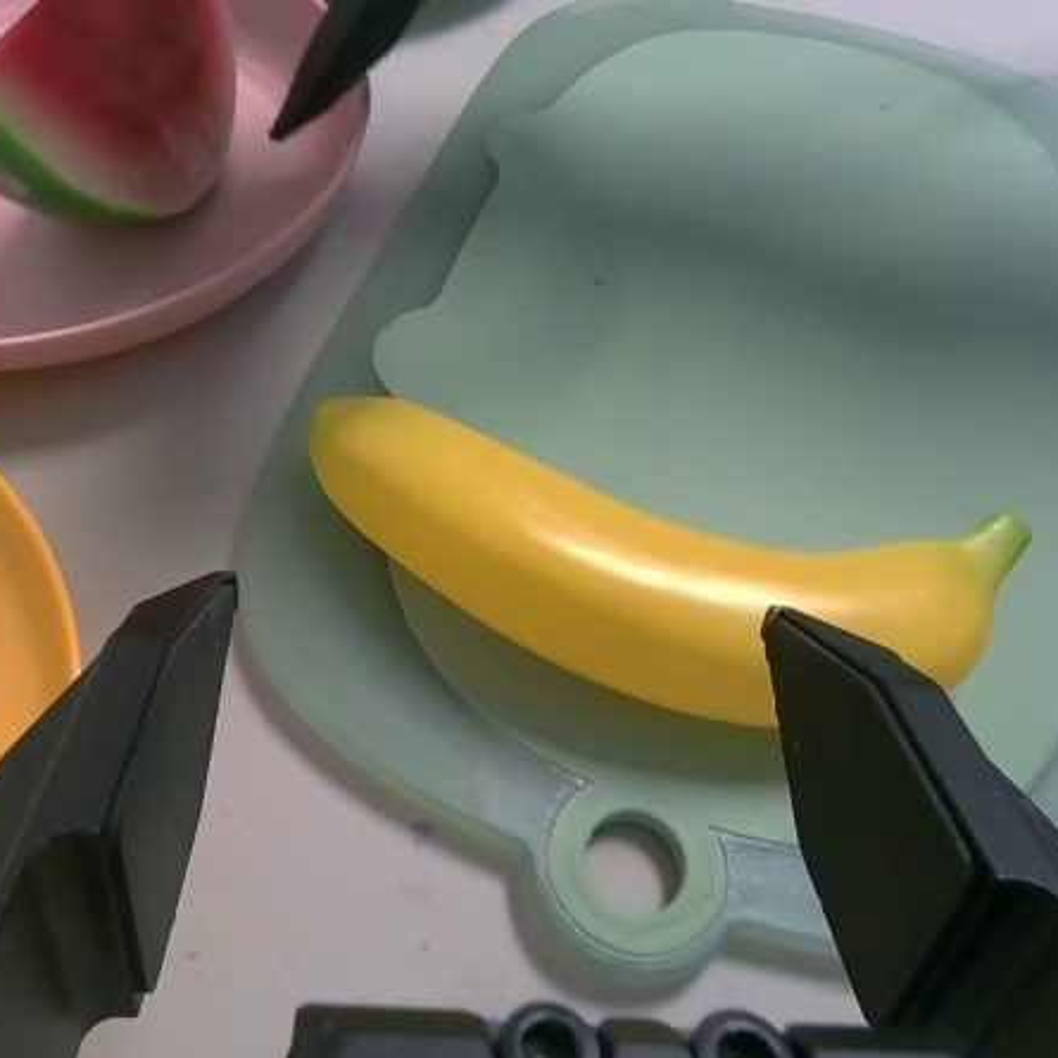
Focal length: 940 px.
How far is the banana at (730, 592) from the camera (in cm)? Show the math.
True size ≈ 13.8 cm
Edge pixels: (348, 520), (986, 640)
Apparent size = √((986 − 348)² + (640 − 520)²) = 649 px
Depth = focal length × true size ÷ apparent size = 940 × 13.8 ÷ 649 = 20.0 cm
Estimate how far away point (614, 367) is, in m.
0.260
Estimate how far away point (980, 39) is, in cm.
35.0
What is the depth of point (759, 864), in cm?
18.7
